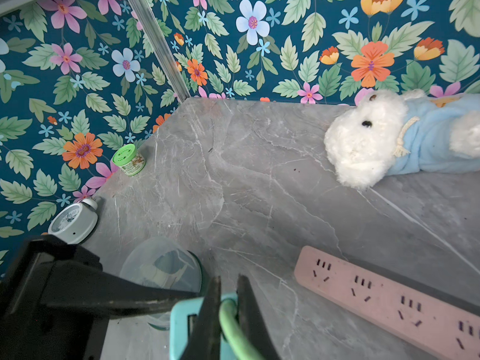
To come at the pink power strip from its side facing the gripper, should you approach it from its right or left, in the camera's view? Left
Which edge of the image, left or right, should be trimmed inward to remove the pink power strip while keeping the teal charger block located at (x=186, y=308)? Right
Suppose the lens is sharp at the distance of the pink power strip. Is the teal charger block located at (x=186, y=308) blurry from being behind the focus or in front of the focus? In front of the focus
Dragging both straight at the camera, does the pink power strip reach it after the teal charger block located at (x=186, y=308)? Yes
